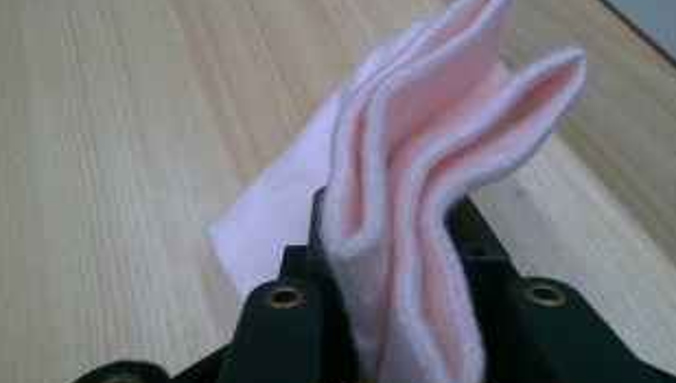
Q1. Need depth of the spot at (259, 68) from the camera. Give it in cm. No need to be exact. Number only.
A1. 18

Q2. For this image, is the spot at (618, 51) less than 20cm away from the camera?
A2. yes

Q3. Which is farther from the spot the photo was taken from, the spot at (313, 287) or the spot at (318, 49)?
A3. spot at (318, 49)

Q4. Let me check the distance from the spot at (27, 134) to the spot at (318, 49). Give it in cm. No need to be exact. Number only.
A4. 11

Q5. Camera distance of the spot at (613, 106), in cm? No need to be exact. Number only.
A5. 15

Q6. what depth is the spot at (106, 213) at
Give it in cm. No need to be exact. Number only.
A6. 15

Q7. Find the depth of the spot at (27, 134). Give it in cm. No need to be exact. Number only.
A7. 17

